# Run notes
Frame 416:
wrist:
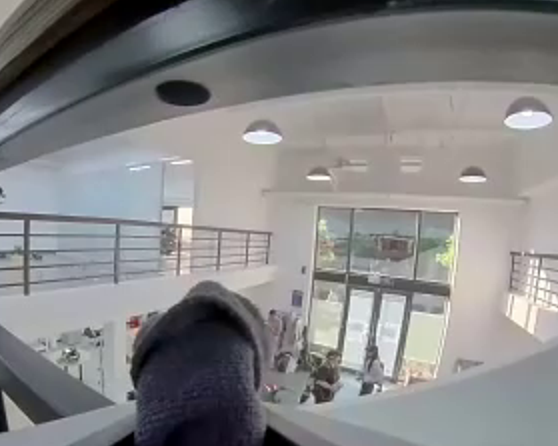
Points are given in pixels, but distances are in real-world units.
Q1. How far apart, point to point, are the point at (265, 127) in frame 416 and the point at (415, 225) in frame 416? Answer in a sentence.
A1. Going straight from the point at (265, 127) in frame 416 to the point at (415, 225) in frame 416 covers 4.71 m.

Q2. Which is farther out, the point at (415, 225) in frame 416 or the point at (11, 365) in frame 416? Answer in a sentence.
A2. Seen from the camera, of the point at (415, 225) in frame 416 and the point at (11, 365) in frame 416 the further one is the point at (415, 225) in frame 416.

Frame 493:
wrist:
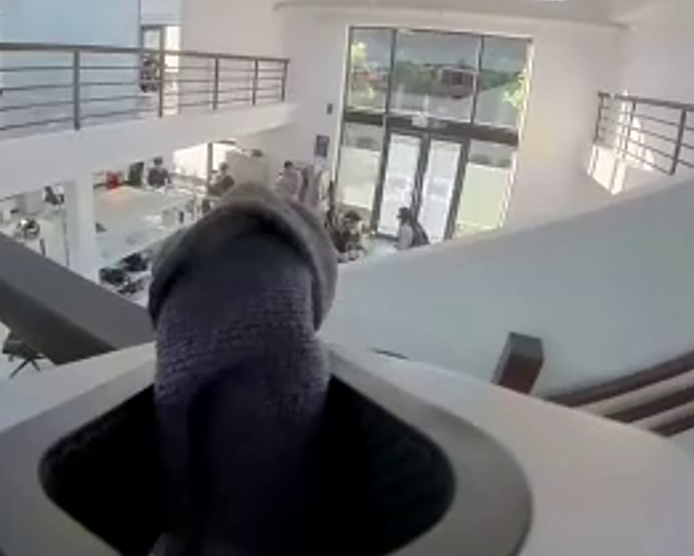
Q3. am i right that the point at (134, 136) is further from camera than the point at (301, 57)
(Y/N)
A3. N

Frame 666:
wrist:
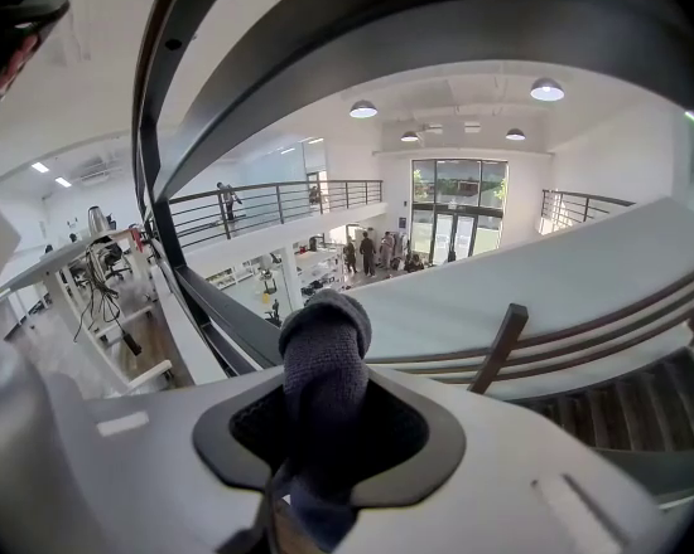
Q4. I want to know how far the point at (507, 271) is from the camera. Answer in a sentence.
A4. In camera coordinates, the point at (507, 271) has a depth of 1.15 m.

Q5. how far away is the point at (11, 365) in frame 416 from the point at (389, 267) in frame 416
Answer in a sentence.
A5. The point at (389, 267) in frame 416 and the point at (11, 365) in frame 416 are 7.46 m apart.

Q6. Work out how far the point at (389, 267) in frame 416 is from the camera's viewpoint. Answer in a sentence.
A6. The point at (389, 267) in frame 416 sits 7.01 m from the camera.

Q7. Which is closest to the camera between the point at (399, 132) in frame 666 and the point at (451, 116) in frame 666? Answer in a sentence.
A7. Looking at the point at (399, 132) in frame 666 and the point at (451, 116) in frame 666, what sits nearer the lens is the point at (451, 116) in frame 666.

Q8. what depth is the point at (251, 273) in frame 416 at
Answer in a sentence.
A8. The point at (251, 273) in frame 416 appears at a camera distance of 6.55 m.

